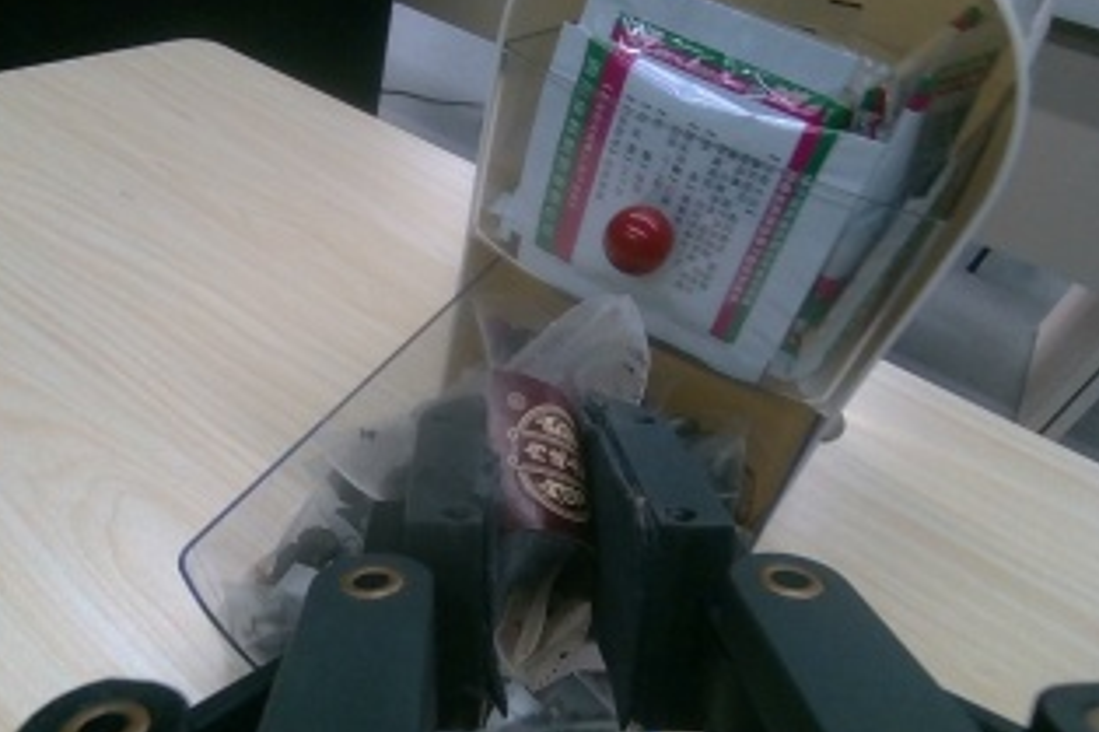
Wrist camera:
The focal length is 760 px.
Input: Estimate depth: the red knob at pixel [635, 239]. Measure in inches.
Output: 7.5 in
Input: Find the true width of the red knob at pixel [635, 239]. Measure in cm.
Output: 1.7 cm
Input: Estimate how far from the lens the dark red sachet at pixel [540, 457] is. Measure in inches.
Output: 3.9 in
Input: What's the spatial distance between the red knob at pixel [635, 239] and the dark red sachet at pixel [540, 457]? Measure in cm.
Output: 10.8 cm
